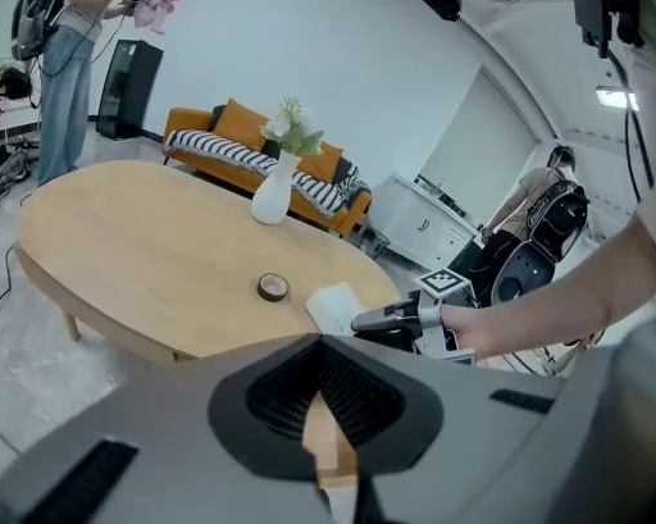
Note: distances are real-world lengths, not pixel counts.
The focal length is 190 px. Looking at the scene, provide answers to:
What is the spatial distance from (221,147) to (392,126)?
159.0 centimetres

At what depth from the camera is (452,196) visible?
2.176m

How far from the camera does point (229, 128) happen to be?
1.344m

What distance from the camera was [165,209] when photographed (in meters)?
0.348

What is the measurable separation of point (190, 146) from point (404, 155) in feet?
6.425

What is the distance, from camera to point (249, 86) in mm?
1310

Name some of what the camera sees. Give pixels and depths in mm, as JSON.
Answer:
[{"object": "orange sofa", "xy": [188, 122], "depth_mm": 1094}]

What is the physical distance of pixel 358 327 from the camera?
1.019 feet

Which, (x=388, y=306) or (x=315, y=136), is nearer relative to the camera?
(x=388, y=306)

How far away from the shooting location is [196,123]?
118.3 centimetres

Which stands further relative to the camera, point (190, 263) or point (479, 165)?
point (479, 165)

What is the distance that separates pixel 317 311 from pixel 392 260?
189.0cm

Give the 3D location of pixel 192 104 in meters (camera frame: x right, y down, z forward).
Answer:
(-1.359, -1.572, 1.324)

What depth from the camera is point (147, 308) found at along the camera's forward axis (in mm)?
204

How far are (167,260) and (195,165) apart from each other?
4.399 feet

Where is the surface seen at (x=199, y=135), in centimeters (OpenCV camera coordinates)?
(-98.7, -96.3, 112.6)

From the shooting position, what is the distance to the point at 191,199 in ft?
1.389

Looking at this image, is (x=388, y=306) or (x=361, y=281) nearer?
(x=388, y=306)
